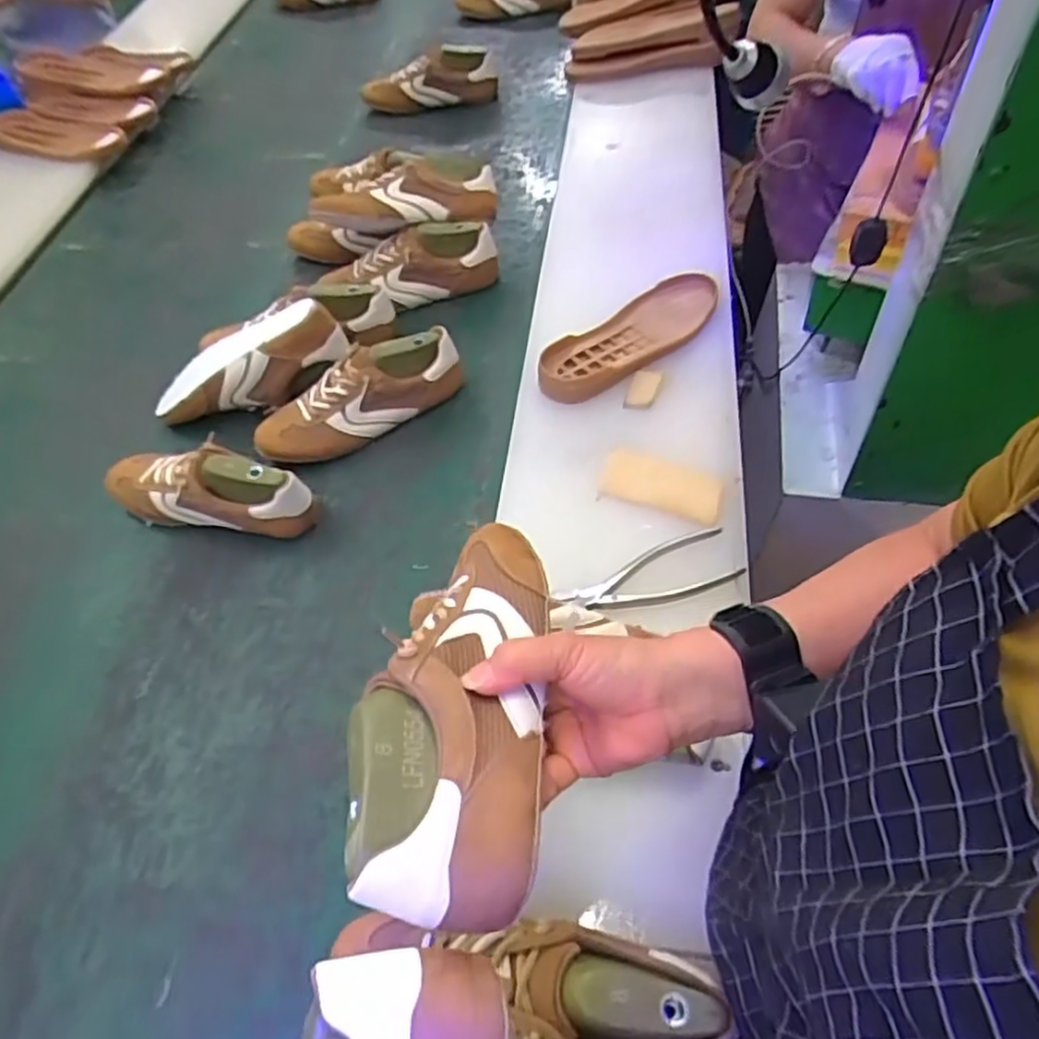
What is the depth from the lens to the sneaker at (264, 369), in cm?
91.0
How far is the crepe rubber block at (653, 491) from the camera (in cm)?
73.7
